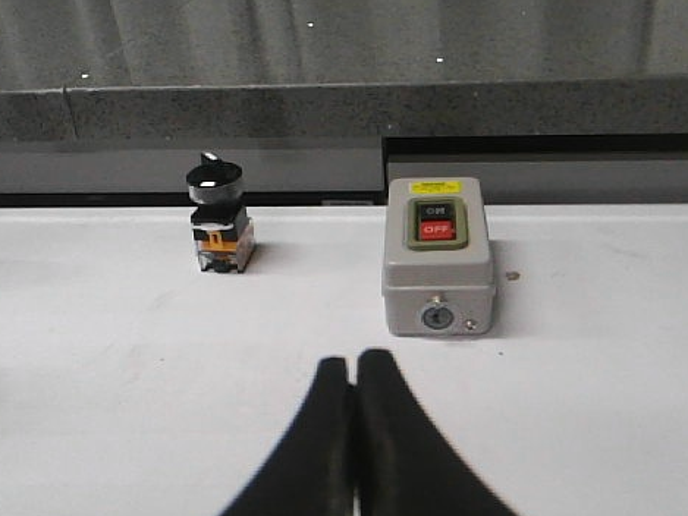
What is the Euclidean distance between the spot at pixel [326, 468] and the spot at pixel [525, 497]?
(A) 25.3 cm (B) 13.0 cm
A
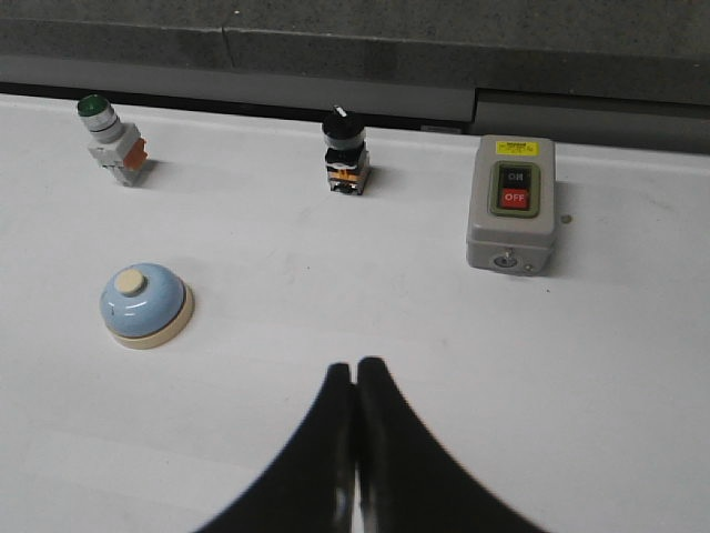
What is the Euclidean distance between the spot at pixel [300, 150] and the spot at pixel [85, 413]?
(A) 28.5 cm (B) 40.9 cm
A
